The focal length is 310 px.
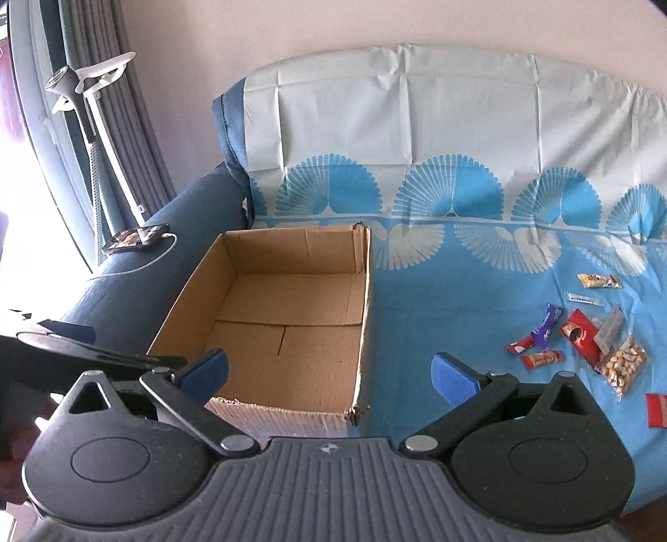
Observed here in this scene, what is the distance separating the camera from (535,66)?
0.484 metres

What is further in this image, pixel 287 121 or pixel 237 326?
pixel 287 121

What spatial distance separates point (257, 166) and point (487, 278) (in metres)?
0.607

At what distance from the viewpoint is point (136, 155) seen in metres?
0.901

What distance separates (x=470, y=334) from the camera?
47.5 cm

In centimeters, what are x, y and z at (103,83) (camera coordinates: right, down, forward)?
(-62.7, -53.5, 55.3)

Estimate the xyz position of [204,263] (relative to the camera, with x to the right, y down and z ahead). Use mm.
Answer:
(-221, -26, 513)

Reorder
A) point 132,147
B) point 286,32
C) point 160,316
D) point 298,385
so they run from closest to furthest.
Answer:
1. point 298,385
2. point 160,316
3. point 286,32
4. point 132,147

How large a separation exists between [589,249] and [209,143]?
3.948 ft

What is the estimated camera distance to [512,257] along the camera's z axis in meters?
0.591

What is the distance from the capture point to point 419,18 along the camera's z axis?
57.6cm

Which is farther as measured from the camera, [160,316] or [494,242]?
[494,242]

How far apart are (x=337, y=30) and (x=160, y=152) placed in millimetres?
798

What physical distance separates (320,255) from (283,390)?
0.256 meters

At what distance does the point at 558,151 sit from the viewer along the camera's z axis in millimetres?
553

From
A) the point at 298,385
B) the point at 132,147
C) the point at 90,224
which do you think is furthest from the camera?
the point at 90,224

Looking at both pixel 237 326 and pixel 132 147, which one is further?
pixel 132 147

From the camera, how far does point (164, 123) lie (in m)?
0.938

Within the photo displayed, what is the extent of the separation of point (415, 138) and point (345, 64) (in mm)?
242

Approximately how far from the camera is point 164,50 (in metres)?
0.738

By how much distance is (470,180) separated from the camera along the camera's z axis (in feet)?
2.124

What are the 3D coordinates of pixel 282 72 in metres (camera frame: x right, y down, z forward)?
(-0.121, -0.510, 0.646)

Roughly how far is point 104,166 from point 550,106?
1.262 metres
